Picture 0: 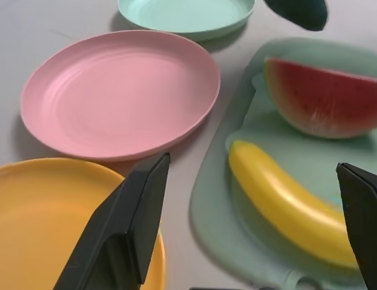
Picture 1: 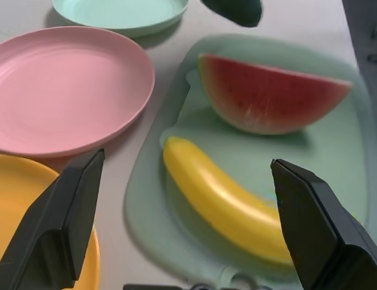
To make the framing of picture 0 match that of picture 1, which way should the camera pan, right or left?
right
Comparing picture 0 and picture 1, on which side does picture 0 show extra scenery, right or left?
left
